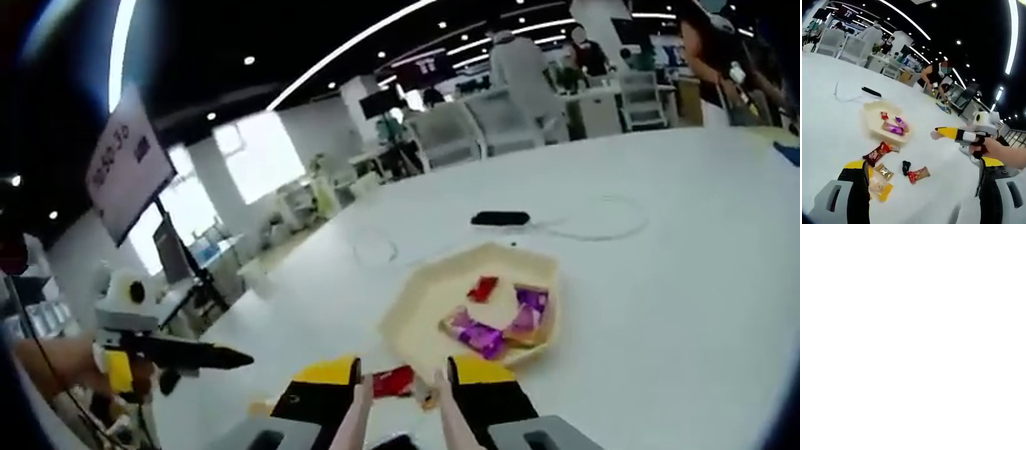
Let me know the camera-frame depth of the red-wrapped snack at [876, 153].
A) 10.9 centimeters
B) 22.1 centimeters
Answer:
B) 22.1 centimeters
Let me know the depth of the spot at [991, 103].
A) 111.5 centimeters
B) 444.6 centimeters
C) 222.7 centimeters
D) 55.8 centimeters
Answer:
B) 444.6 centimeters
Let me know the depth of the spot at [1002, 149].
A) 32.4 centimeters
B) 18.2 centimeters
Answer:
B) 18.2 centimeters
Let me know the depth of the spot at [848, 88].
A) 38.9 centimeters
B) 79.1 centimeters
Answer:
A) 38.9 centimeters
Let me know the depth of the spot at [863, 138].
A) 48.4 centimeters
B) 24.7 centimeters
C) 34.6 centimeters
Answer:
B) 24.7 centimeters
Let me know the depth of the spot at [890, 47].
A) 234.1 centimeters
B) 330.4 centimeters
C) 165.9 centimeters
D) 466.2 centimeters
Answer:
B) 330.4 centimeters
